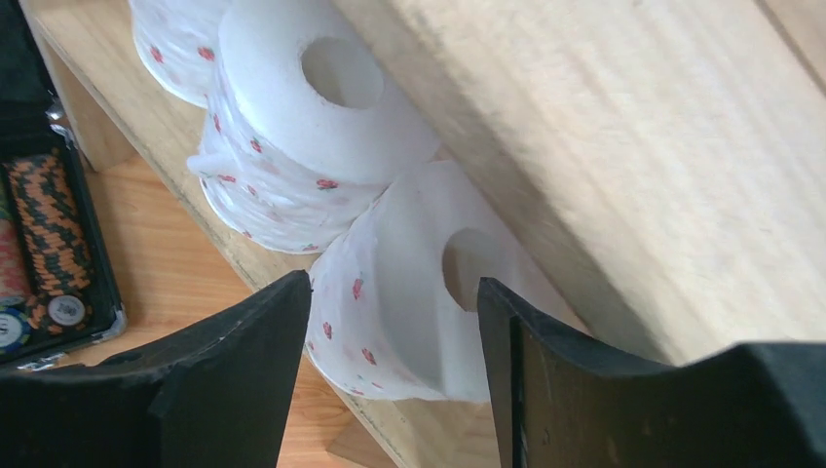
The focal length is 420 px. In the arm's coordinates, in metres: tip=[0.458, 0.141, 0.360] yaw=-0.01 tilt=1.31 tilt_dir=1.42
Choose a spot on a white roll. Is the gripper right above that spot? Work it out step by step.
White roll: at (390, 245)
Going straight down, the gripper lands at: (364, 298)
Error right in the image: about 0.006 m
Error up in the image: about 0.020 m
Image right, in the arm's axes = (cos(yaw), sin(yaw)) = (cos(-0.01), sin(-0.01)) = (1.000, -0.010)
Image up, in the arm's axes = (-sin(yaw), cos(yaw)) = (0.010, 1.000)
Move = error right * image right + error up * image up = 0.006 * (1.000, -0.010) + 0.020 * (0.010, 1.000) = (0.006, 0.020) m
Target = tip + move = (0.458, 0.141) + (0.006, 0.020) = (0.464, 0.161) m
Distance to move = sqrt(0.006^2 + 0.020^2) = 0.021 m
Lined up (within 0.02 m)? 0.021 >= 0.02, so no
